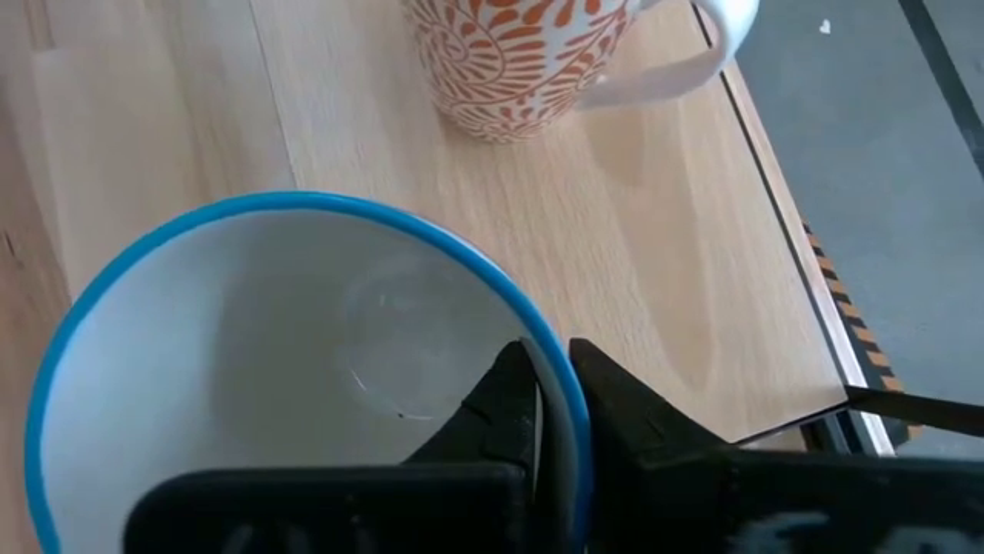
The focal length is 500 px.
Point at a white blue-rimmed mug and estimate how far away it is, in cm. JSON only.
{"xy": [329, 302], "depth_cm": 12.2}
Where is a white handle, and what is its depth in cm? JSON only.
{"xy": [661, 83], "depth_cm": 15.6}
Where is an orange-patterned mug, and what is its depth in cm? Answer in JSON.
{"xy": [514, 53], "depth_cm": 13.6}
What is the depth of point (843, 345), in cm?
21.0
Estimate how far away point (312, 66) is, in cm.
21.4
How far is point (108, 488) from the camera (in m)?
0.085
